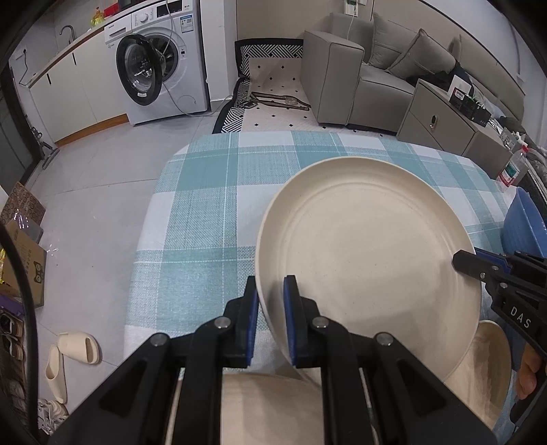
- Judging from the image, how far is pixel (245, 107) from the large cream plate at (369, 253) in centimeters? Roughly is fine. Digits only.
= 135
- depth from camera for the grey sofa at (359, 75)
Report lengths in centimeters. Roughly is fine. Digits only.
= 82
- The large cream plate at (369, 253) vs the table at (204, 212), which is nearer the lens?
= large cream plate
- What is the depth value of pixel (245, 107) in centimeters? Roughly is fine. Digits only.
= 121
